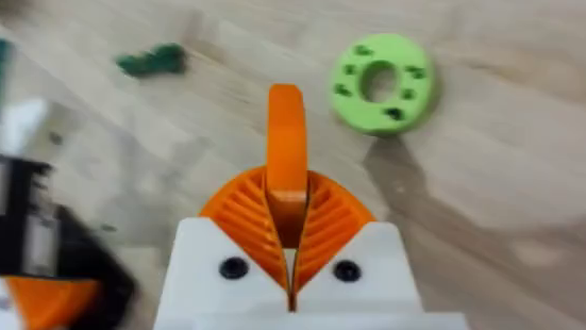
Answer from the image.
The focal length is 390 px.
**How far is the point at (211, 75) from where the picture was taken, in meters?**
~0.461 meters

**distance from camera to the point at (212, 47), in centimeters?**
~46.7 centimeters

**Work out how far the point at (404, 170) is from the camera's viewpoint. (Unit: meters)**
~0.342 meters

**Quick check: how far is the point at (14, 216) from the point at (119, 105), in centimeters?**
~25.0 centimeters

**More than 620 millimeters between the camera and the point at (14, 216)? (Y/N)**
N

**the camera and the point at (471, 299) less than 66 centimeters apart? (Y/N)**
Y

